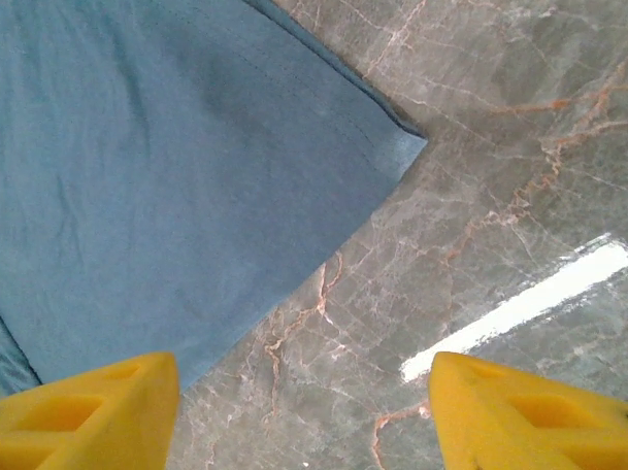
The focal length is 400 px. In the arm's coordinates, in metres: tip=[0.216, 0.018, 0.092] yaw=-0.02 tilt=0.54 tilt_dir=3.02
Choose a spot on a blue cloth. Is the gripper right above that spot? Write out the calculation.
Blue cloth: at (175, 153)
Going straight down, the gripper lands at: (408, 241)
Error right in the image ≈ -0.116 m
Error up in the image ≈ 0.022 m
Image right, in the arm's axes = (cos(yaw), sin(yaw)) = (cos(-0.02), sin(-0.02)) = (1.000, -0.020)
Image up, in the arm's axes = (-sin(yaw), cos(yaw)) = (0.020, 1.000)
Move = error right × image right + error up × image up = -0.116 × (1.000, -0.020) + 0.022 × (0.020, 1.000) = (-0.116, 0.024) m
Target = tip + move = (0.216, 0.018) + (-0.116, 0.024) = (0.100, 0.042) m
Length of the move = √((-0.116)² + 0.024²) = 0.118 m
Lined up (within 0.02 m)? 0.118 ≥ 0.02, so no
